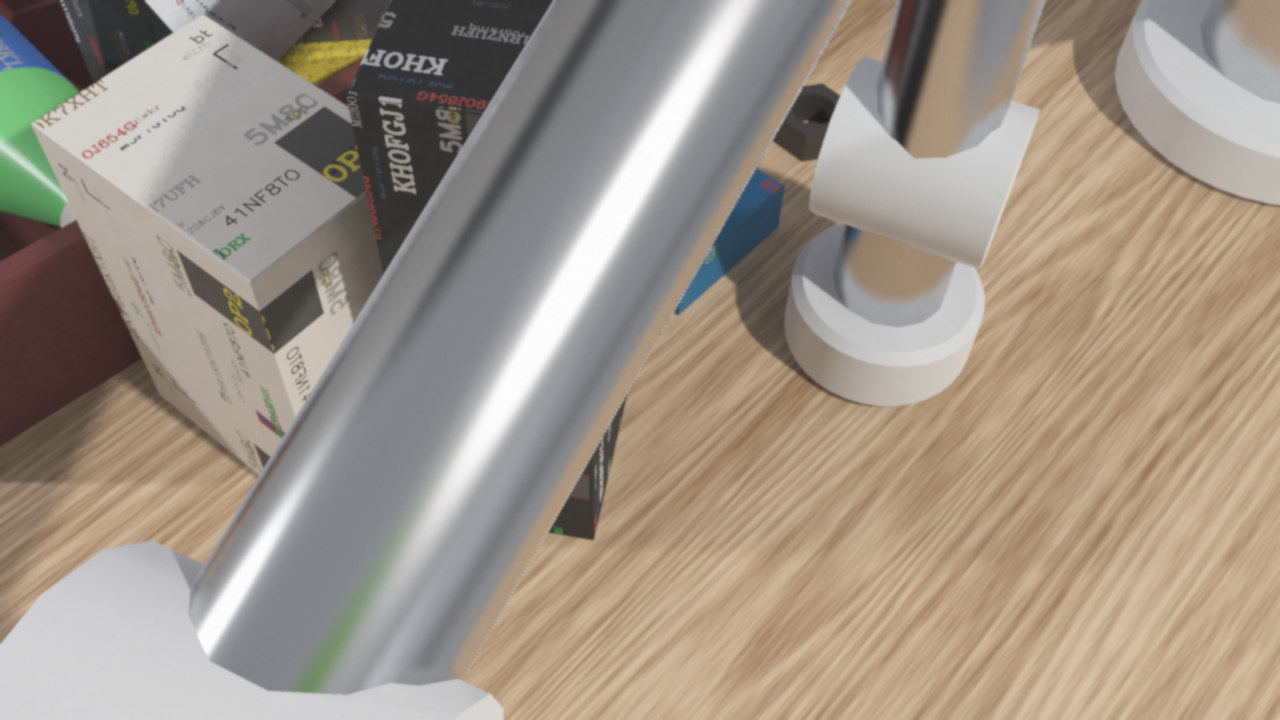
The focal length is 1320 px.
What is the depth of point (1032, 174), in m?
0.61
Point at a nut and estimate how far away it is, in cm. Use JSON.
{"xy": [805, 133], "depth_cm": 60.2}
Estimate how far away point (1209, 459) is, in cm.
52.3
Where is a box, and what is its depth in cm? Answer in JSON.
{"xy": [221, 225], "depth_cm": 38.5}
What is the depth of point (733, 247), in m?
0.56
